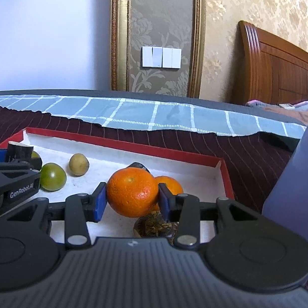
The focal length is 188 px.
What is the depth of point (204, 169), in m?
0.235
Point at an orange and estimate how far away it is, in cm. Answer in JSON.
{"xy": [132, 191], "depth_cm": 12.1}
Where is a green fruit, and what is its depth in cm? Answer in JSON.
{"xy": [53, 177], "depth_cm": 20.4}
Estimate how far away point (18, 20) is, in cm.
65.1
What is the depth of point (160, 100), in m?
0.489
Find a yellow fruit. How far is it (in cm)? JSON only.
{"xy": [78, 164], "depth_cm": 22.8}
